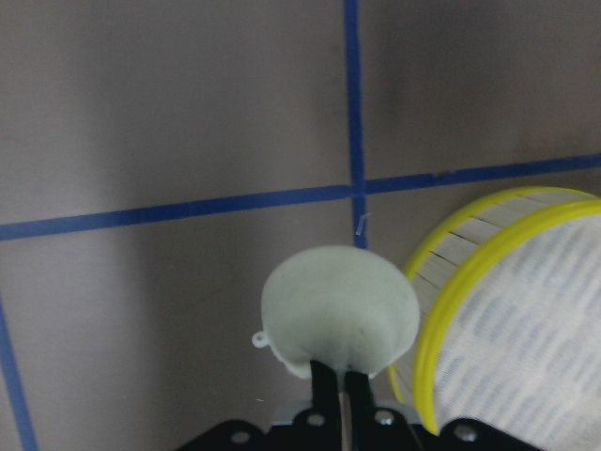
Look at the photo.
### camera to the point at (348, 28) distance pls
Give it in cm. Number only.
27.4

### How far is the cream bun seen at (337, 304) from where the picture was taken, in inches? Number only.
5.3

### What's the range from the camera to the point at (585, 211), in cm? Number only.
25.9

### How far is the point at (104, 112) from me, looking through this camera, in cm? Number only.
26.1

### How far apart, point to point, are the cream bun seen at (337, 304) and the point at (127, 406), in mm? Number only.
237

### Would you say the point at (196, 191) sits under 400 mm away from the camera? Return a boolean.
true

